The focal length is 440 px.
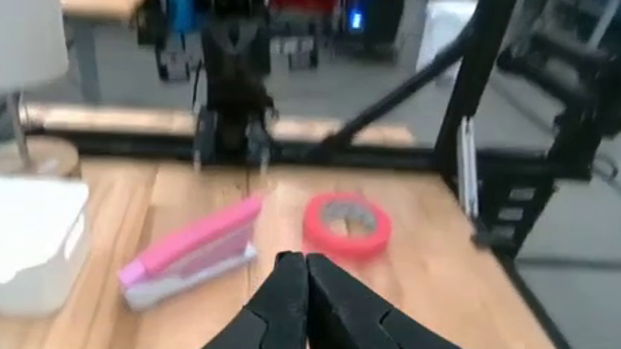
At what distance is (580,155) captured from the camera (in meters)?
0.823

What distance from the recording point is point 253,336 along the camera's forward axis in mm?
63

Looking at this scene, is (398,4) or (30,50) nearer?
(30,50)

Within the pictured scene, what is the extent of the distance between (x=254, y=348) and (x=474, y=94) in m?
0.723

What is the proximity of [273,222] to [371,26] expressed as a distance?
4.065 meters

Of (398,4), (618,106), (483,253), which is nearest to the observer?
(483,253)

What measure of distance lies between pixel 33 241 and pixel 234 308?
254 mm

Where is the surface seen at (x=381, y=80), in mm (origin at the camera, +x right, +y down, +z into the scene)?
(574, -774, 3783)

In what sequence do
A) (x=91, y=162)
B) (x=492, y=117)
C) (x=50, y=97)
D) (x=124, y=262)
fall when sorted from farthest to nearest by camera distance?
(x=492, y=117), (x=50, y=97), (x=91, y=162), (x=124, y=262)

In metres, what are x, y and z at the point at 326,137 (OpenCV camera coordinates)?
(0.024, -0.059, 0.730)

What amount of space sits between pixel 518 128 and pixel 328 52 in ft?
6.137

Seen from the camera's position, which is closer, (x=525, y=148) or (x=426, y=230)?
(x=426, y=230)

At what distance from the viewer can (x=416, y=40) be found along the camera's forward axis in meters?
4.635

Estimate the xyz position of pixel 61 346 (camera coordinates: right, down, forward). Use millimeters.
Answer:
(-241, 167, 395)

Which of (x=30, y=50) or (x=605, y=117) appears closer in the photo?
(x=30, y=50)

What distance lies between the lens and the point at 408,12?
4.526 meters

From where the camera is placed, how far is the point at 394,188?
0.736 m

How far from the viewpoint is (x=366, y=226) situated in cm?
63.3

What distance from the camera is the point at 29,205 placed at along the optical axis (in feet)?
1.589

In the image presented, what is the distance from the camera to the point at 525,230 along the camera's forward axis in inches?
34.36

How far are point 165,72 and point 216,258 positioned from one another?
8.74 inches

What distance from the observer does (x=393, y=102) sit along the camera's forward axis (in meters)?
0.703

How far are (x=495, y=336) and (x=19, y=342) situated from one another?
497mm
